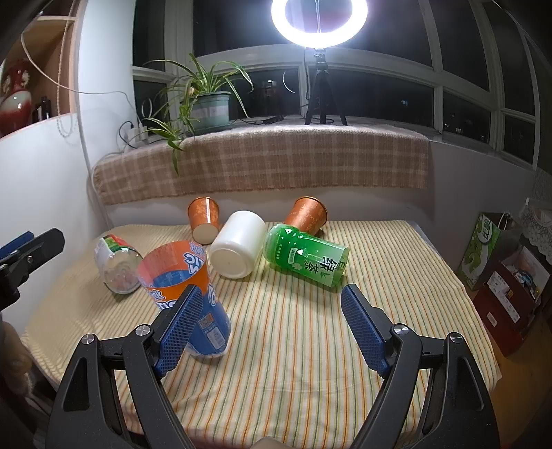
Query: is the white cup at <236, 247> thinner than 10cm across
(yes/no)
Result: yes
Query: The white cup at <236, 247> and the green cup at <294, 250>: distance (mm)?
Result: That's roughly 79mm.
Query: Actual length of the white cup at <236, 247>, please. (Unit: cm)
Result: close to 11.4cm
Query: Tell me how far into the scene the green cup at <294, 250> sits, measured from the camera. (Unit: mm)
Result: That's 290mm.
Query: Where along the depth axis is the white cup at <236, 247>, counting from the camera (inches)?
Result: The depth is 11.3in.
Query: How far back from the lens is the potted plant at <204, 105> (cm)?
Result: Maybe 48.0cm.
